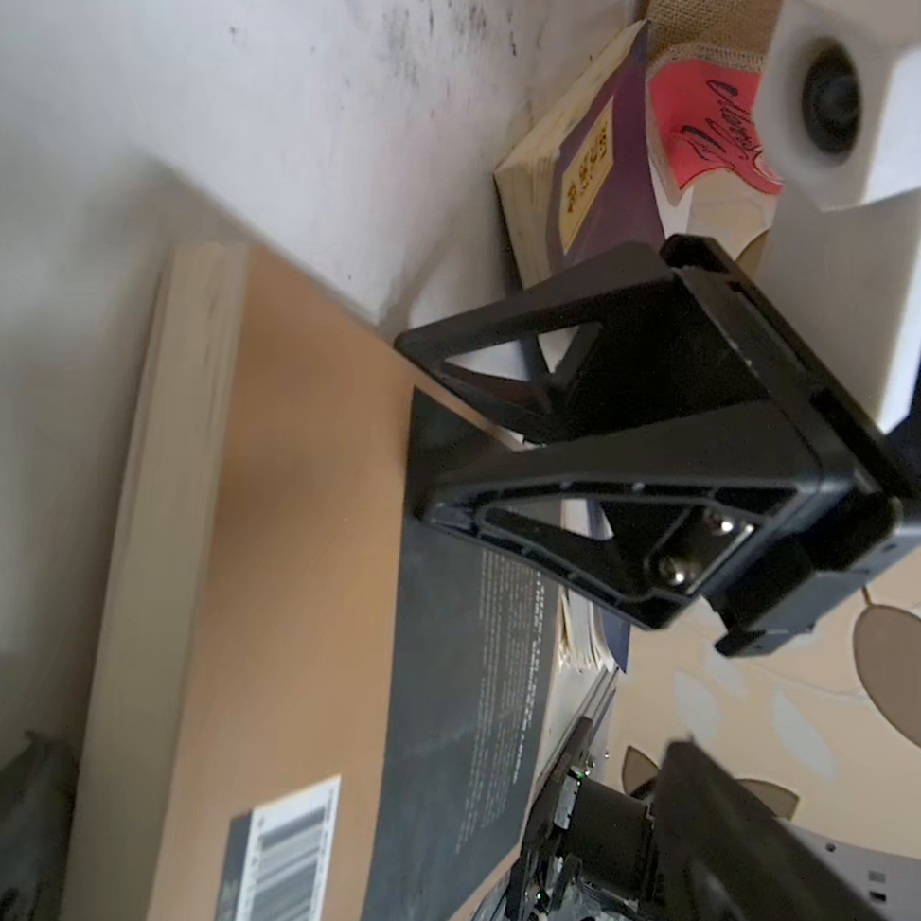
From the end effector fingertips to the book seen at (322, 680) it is 3 centimeters.
